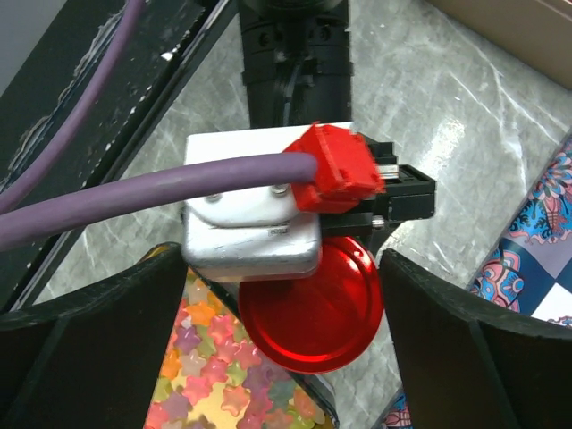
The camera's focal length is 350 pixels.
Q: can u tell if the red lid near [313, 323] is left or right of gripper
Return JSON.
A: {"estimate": "right"}
